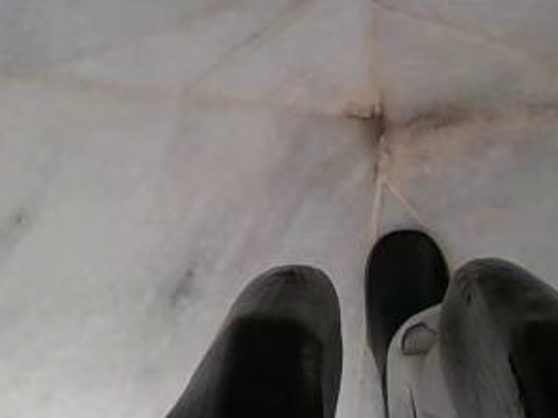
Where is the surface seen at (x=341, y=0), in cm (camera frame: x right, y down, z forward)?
(5.4, -17.8, 66.8)

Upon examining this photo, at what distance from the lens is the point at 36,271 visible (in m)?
0.696

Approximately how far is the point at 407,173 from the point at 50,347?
34.8cm

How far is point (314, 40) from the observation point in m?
0.669

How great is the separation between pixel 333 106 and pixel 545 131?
0.180 meters

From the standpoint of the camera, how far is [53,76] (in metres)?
0.701

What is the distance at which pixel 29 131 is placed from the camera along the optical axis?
0.703 meters

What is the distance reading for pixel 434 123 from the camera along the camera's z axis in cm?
65.0

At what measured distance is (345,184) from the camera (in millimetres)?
657

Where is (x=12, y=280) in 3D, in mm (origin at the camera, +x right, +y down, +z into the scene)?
(-236, 65, 700)

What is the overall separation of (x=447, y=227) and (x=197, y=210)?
0.704ft

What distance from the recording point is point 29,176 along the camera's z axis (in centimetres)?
70.1

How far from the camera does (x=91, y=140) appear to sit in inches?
27.30

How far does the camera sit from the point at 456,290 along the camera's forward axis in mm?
105

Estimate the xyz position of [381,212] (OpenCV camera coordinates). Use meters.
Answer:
(0.087, 0.004, 0.651)

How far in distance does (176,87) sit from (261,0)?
0.106 meters

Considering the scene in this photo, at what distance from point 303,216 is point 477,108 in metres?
0.173

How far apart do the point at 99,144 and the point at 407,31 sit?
0.286 meters
